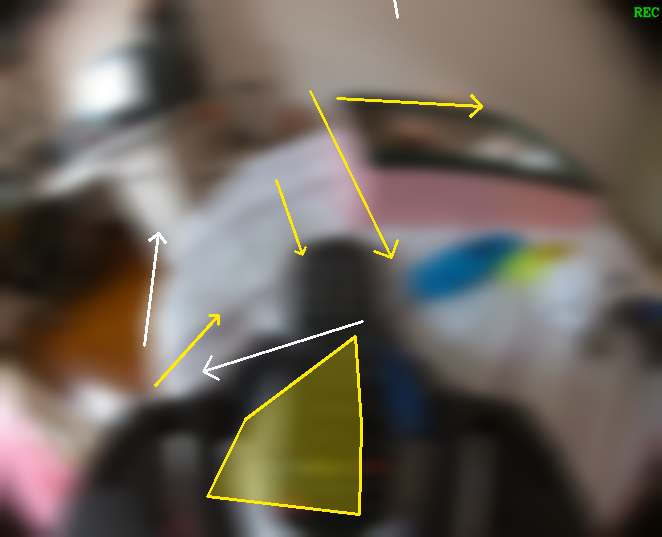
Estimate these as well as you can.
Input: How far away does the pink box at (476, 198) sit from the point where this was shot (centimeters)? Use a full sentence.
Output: The depth of the pink box at (476, 198) is 15.5 centimeters.
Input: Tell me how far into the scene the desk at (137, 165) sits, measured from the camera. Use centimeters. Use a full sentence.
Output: The depth of the desk at (137, 165) is 67.6 centimeters.
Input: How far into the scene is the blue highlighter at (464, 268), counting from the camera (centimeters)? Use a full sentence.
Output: The blue highlighter at (464, 268) sits 12.6 centimeters from the camera.
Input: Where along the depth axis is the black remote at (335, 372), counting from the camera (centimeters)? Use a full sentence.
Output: Relative to the camera, the black remote at (335, 372) sits at a depth of 9.6 centimeters.
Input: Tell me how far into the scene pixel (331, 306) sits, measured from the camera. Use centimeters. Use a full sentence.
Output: The image puts pixel (331, 306) at a depth of 11.8 centimeters.
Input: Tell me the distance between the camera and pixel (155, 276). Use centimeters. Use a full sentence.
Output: The distance from the camera to pixel (155, 276) is 112.0 centimeters.
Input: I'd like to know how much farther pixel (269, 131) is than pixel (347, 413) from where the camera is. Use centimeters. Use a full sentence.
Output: The offset in depth of pixel (269, 131) relative to pixel (347, 413) is 104.0 centimeters.
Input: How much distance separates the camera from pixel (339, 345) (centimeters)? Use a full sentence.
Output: The camera is separated from pixel (339, 345) by 10.4 centimeters.
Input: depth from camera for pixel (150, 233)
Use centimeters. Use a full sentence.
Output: From the lens, pixel (150, 233) is about 91.9 centimeters away.
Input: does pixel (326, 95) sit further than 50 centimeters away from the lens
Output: yes
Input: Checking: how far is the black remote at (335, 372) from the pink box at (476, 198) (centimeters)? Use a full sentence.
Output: The direct distance between the black remote at (335, 372) and the pink box at (476, 198) works out to 15.2 centimeters.
